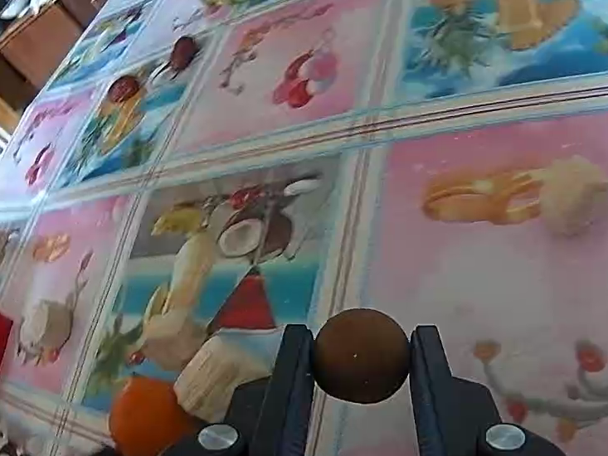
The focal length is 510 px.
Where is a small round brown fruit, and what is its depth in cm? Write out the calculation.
Position in the image: (361, 366)
Endpoints: (361, 308), (361, 404)
Apparent span = 404 - 308 = 96 px
Physical span: about 2.3 cm
Depth = focal length * physical span / apparent span = 510 * 2.3 / 96 = 12.2 cm
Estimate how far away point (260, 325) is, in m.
0.190
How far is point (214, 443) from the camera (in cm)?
7.7
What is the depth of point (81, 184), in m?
0.329
